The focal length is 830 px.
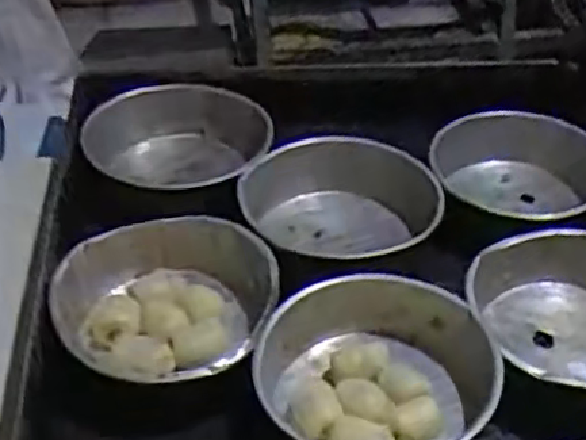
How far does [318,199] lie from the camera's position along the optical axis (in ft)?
2.390

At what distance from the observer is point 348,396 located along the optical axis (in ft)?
1.771

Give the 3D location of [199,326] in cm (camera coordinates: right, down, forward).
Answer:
(-6.4, 7.5, 58.1)

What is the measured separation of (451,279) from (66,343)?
10.90 inches

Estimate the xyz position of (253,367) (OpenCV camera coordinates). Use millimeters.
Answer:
(-25, 96, 535)

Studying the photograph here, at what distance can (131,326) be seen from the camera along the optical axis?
23.32 inches

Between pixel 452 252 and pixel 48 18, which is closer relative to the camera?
pixel 452 252

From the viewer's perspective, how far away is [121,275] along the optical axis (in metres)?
0.625

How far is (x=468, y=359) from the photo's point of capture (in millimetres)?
582

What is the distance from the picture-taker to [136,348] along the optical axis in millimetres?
581

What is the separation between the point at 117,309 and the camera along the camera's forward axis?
60.0 cm

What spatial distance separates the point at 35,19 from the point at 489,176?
153.3cm

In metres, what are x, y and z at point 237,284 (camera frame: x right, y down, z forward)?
(-0.040, 0.049, 0.617)

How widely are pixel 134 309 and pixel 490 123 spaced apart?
14.27 inches

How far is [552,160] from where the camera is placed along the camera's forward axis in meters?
0.768

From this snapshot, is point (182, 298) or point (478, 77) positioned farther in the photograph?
point (478, 77)

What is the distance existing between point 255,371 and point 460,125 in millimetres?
332

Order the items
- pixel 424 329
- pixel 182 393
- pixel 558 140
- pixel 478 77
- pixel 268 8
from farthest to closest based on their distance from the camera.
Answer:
1. pixel 268 8
2. pixel 478 77
3. pixel 558 140
4. pixel 424 329
5. pixel 182 393

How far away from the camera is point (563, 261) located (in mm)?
625

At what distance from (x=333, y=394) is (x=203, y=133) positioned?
1.153 feet

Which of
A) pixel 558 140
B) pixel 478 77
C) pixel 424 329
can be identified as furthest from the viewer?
pixel 478 77

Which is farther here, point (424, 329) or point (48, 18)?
point (48, 18)

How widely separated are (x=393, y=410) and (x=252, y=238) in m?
0.168
